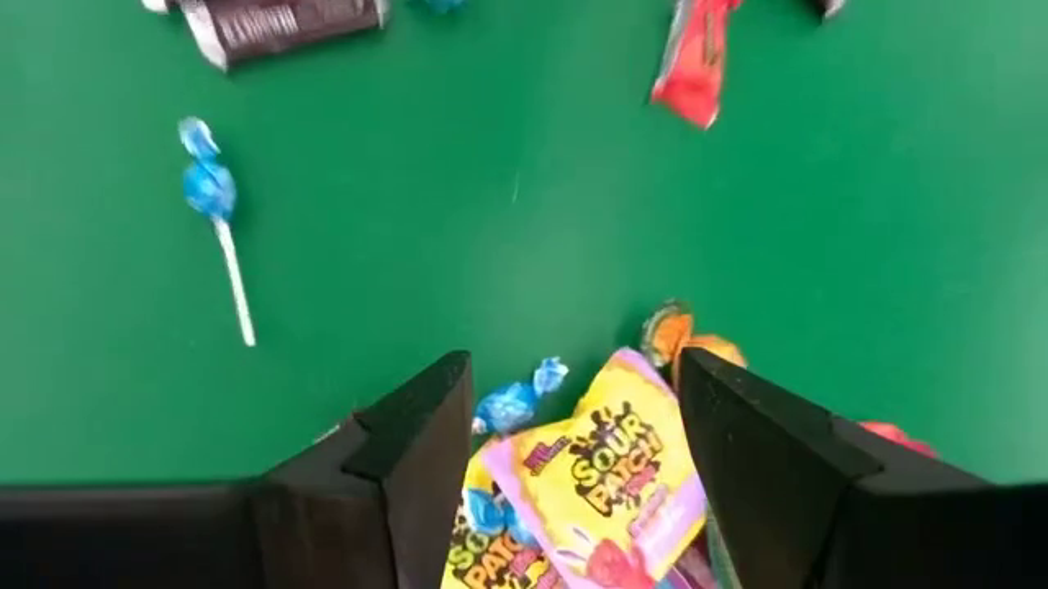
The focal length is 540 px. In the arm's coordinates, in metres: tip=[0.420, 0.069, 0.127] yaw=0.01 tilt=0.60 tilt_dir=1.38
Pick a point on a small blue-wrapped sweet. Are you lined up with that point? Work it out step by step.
Small blue-wrapped sweet: pixel (508, 408)
Where the gripper would land if lowered straight down: (511, 401)
Gap right in the image ≈ -0.001 m
Gap up in the image ≈ -0.002 m
Image right, in the arm's axes = (cos(yaw), sin(yaw)) = (cos(0.01), sin(0.01)) = (1.000, 0.010)
Image up, in the arm's axes = (-sin(yaw), cos(yaw)) = (-0.010, 1.000)
Move = gap right × image right + gap up × image up = -0.001 × (1.000, 0.010) + (-0.002) × (-0.010, 1.000) = (-0.001, -0.002) m
Goal = tip + move = (0.420, 0.069) + (-0.001, -0.002) = (0.419, 0.067) m
Length of the move = √((-0.001)² + (-0.002)²) = 0.002 m
Lined up (within 0.02 m)? 0.002 < 0.02, so yes
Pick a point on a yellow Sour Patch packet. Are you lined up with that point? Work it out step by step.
Yellow Sour Patch packet: pixel (595, 475)
Where the gripper would land if lowered straight down: (511, 401)
Gap right in the image ≈ 0.030 m
Gap up in the image ≈ -0.027 m
Image right, in the arm's axes = (cos(yaw), sin(yaw)) = (cos(0.01), sin(0.01)) = (1.000, 0.010)
Image up, in the arm's axes = (-sin(yaw), cos(yaw)) = (-0.010, 1.000)
Move = gap right × image right + gap up × image up = 0.030 × (1.000, 0.010) + (-0.027) × (-0.010, 1.000) = (0.030, -0.027) m
Goal = tip + move = (0.420, 0.069) + (0.030, -0.027) = (0.450, 0.042) m
Length of the move = √(0.030² + (-0.027)²) = 0.040 m
Lined up (within 0.02 m)? 0.040 ≥ 0.02, so no
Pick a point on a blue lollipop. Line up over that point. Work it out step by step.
Blue lollipop: pixel (208, 187)
Where the gripper would land if lowered straight down: (511, 401)
Gap right in the image ≈ -0.123 m
Gap up in the image ≈ 0.083 m
Image right, in the arm's axes = (cos(yaw), sin(yaw)) = (cos(0.01), sin(0.01)) = (1.000, 0.010)
Image up, in the arm's axes = (-sin(yaw), cos(yaw)) = (-0.010, 1.000)
Move = gap right × image right + gap up × image up = -0.123 × (1.000, 0.010) + 0.083 × (-0.010, 1.000) = (-0.124, 0.082) m
Goal = tip + move = (0.420, 0.069) + (-0.124, 0.082) = (0.296, 0.151) m
Length of the move = √((-0.124)² + 0.082²) = 0.149 m
Lined up already (within 0.02 m)? 0.149 ≥ 0.02, so no
